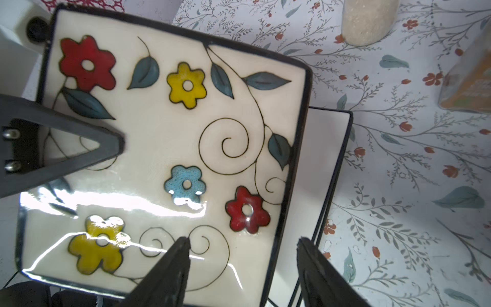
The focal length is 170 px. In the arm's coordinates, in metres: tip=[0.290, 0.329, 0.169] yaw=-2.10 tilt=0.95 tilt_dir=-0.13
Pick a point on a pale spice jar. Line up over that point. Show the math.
Pale spice jar: at (369, 16)
Spot straight below the gripper: (280, 237)
Offset right in the picture ~ 0.121 m
Offset up in the picture ~ 0.228 m
Picture right, in the arm's axes = (cos(yaw), sin(yaw)) = (cos(-2.10), sin(-2.10)) = (-0.505, -0.863)
Picture up, in the arm's axes = (-sin(yaw), cos(yaw)) = (0.863, -0.505)
Move = offset right * picture right + offset up * picture up = 0.121 * (-0.505, -0.863) + 0.228 * (0.863, -0.505) = (0.136, -0.220) m
Target = tip + move = (0.290, 0.329) + (0.136, -0.220) = (0.426, 0.109) m
Length of the move = sqrt(0.136**2 + (-0.220)**2) = 0.259 m
Already lined up (within 0.02 m)? 0.259 >= 0.02, so no
